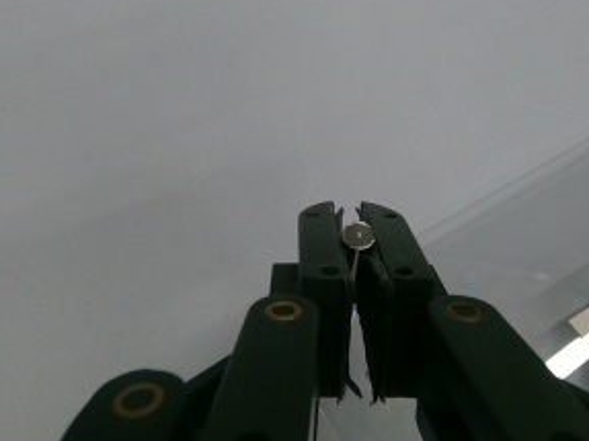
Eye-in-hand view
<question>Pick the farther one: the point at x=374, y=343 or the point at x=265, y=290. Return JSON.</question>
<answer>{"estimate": "point at x=265, y=290"}</answer>
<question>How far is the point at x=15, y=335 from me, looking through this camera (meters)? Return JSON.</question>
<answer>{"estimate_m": 0.131}</answer>
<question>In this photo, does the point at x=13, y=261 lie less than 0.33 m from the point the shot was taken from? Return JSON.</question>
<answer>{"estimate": true}</answer>
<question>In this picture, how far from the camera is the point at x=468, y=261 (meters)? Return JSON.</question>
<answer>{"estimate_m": 0.157}</answer>
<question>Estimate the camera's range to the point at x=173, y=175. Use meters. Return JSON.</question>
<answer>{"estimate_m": 0.153}</answer>
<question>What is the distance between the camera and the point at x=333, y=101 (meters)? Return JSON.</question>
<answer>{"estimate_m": 0.171}</answer>
